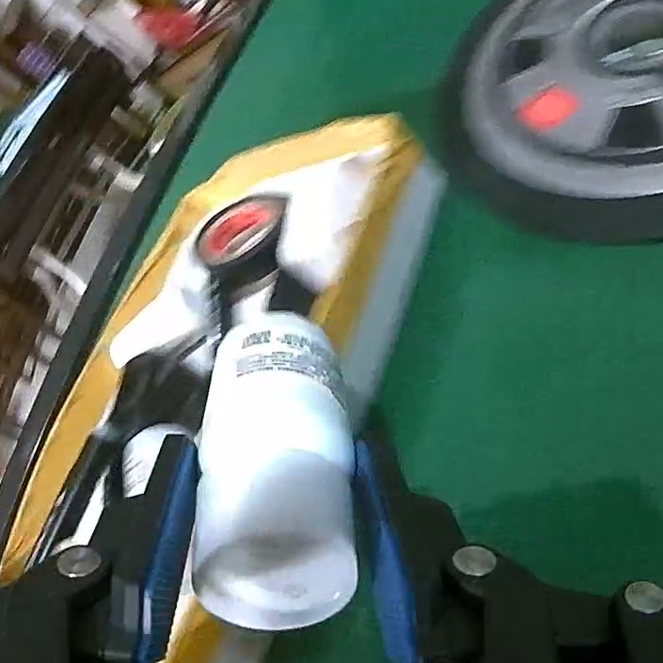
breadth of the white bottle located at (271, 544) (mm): 28
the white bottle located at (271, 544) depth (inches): 4
